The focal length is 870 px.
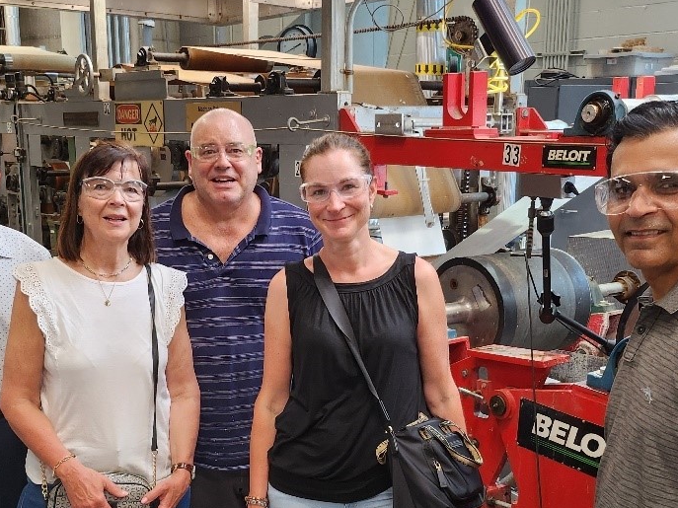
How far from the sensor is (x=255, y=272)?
2211mm

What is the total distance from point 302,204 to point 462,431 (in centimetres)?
172

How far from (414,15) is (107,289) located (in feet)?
25.9

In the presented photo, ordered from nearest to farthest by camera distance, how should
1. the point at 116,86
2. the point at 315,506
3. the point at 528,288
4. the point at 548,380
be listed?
the point at 315,506 → the point at 548,380 → the point at 528,288 → the point at 116,86

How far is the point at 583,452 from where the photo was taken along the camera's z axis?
1.88 metres

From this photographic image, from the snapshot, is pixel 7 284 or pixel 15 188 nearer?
pixel 7 284

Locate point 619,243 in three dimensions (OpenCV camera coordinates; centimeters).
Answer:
(42, -1, 132)

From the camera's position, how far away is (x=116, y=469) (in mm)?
1843

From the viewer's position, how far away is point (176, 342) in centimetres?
199

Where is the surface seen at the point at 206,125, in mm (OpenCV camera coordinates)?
(-329, -315, 2189)

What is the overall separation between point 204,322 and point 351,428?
59cm

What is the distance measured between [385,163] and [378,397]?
1441mm

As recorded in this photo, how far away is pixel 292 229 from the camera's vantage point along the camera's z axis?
232cm

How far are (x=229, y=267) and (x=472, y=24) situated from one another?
145cm

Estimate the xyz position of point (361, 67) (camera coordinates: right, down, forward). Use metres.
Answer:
(0.10, -0.83, 4.00)

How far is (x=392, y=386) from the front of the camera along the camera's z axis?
177 cm

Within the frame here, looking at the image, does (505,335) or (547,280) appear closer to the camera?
(547,280)

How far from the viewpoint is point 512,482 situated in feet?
7.54

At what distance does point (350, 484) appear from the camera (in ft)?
5.81

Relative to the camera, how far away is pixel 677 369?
1.20 metres

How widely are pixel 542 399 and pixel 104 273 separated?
1.04 meters

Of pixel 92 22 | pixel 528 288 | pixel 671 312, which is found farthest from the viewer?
pixel 92 22

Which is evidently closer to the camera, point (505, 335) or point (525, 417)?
point (525, 417)
